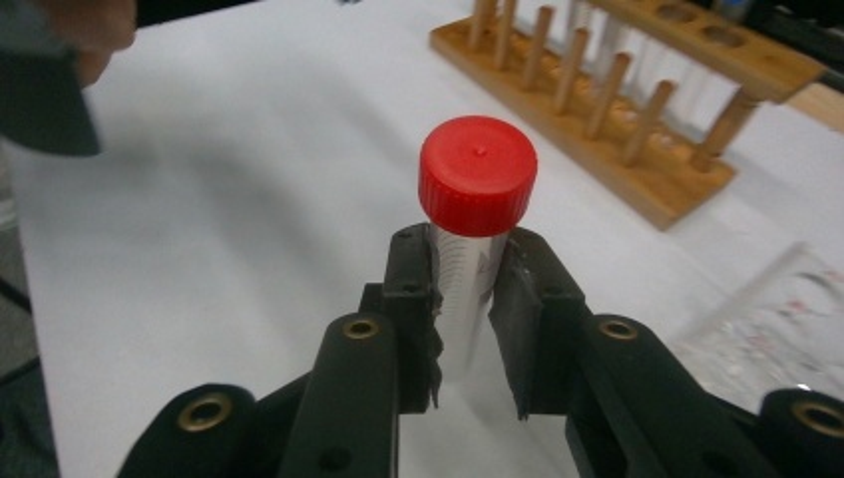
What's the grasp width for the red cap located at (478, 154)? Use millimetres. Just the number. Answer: 16
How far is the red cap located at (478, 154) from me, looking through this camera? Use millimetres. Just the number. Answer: 62
